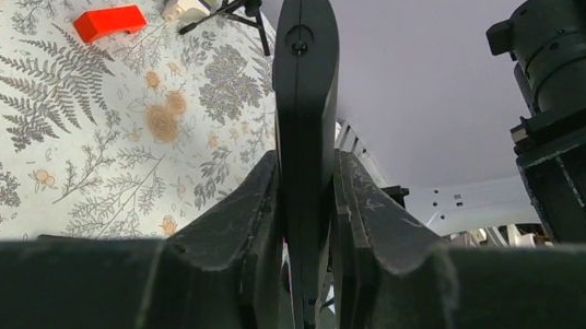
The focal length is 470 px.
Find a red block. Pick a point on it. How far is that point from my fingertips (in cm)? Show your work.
Where the fingertips would meet: pixel (313, 161), depth: about 14.9 cm
Red block: pixel (104, 21), depth: about 49.2 cm
Ahead = object depth - fingertip depth = 49.2 - 14.9 = 34.3 cm
Right of the fingertips: about -22.5 cm
Down from the fingertips: about -10.4 cm
Distance = sqrt(ahead^2 + right^2 + down^2) = sqrt(34.3^2 + (-22.5)^2 + (-10.4)^2) = 42.3 cm
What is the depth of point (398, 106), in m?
0.895
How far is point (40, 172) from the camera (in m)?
0.394
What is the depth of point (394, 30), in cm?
83.1
